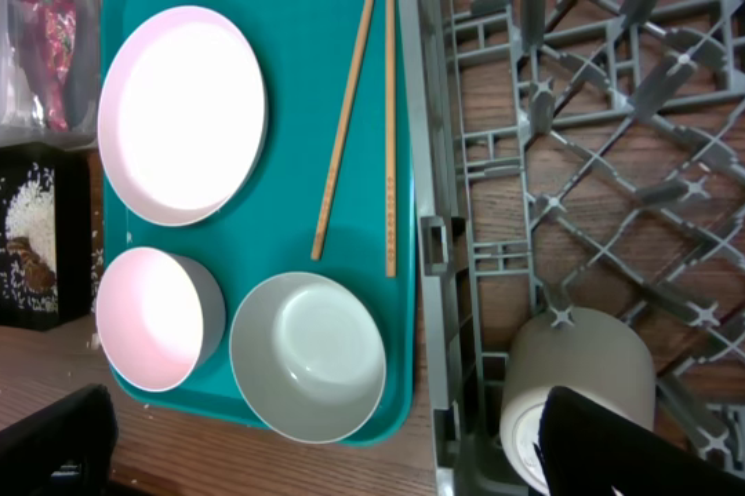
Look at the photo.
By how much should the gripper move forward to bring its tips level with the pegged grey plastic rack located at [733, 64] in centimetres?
18.1
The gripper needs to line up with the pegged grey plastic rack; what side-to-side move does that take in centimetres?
right by 21.2
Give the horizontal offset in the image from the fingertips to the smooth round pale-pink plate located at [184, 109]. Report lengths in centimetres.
left by 12.8
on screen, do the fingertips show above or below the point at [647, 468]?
above
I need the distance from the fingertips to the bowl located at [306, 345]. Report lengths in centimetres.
26.3
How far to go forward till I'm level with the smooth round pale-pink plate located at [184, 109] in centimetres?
33.8
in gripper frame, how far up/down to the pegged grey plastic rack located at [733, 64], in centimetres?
up by 6.1
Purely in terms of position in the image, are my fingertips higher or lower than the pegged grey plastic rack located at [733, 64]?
lower
